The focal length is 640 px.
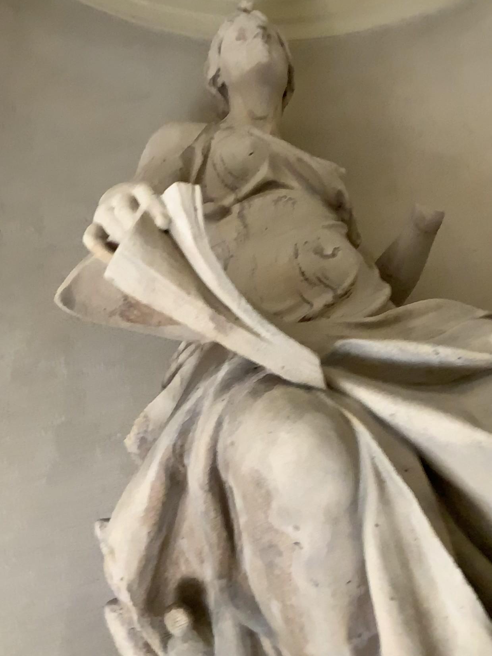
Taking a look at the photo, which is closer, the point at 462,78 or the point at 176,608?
the point at 176,608

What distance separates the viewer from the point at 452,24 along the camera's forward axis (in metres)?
3.41

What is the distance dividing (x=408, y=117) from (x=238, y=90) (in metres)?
1.13

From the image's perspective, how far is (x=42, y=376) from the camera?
7.25 ft

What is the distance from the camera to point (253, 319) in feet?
4.17

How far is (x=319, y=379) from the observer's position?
4.13 feet

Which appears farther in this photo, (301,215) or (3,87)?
(3,87)

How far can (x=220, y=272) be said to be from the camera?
48.9 inches

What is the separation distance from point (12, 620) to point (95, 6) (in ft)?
9.41

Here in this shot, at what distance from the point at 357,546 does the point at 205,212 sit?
52.1 inches

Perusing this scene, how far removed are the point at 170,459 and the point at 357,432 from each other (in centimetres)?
42

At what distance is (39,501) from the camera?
79.4 inches

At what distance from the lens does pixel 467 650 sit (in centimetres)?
105

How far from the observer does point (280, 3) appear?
3.68 m

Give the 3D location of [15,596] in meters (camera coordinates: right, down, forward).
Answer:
(-0.68, 0.79, 1.86)

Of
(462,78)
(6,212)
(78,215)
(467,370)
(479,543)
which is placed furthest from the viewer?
(462,78)

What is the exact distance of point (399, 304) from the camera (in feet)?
6.73

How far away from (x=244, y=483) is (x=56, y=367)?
130 centimetres

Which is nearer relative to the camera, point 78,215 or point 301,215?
point 301,215

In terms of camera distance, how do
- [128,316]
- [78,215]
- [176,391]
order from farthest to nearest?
1. [78,215]
2. [176,391]
3. [128,316]

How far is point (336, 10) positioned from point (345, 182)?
123cm

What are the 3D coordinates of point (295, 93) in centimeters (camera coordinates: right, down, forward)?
(26, -125, 340)

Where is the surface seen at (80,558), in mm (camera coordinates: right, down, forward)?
(-524, 729, 2002)
